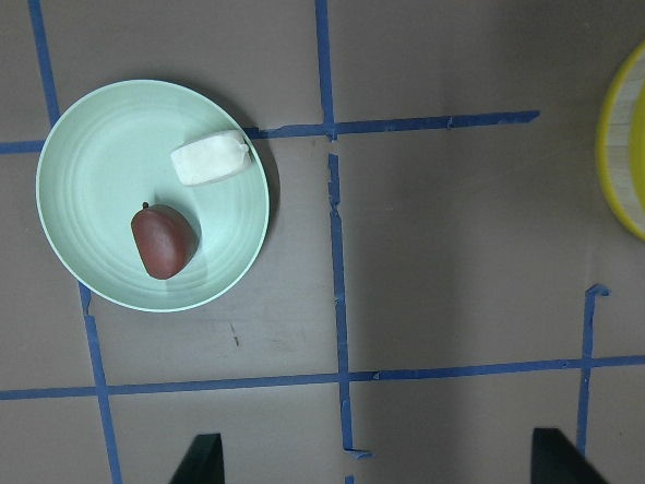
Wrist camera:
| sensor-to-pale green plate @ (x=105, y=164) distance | 44.8 cm |
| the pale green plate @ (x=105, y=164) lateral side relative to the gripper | left |
